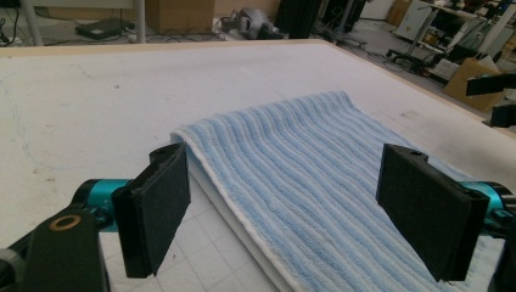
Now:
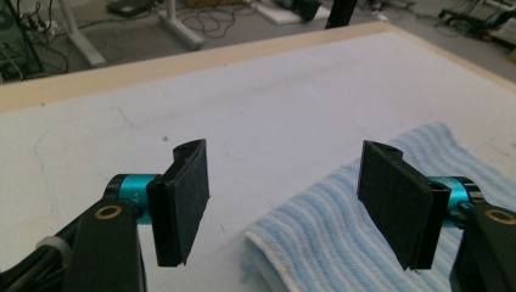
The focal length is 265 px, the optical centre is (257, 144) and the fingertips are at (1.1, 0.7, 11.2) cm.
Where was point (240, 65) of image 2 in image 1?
[188, 50]
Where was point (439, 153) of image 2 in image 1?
[338, 109]
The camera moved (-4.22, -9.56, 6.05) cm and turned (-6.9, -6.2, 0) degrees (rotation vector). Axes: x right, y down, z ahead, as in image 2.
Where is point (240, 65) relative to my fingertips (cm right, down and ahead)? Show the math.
Same point in image 1: (188, 50)
Lens distortion: small
Corrected for the turn = (188, 50) rotated by (6.9, 6.2, 0) degrees = (215, 15)
Disparity in y = 15 - 65 = -50 px
Pixels from centre = 15 - 144 = -129 px
Depth = (focal length * move down - pixels from centre * move ahead) / disparity = (265 * (-9.56) - (-129) * 6.05) / (-50) = (-2533.4 - (-780.45)) / (-50) = -1752.95 / (-50) = 35.1 cm
Right of the camera ≈ -2.2 cm
Down from the camera ≈ -10.6 cm
From the fingertips = (right, down, depth) - fingertips = (-2.2, -10.6, 35.1) - (1.1, 0.7, 11.2) = (-3.3, -11.3, 23.9) cm
Is that point where the fingertips would close? no
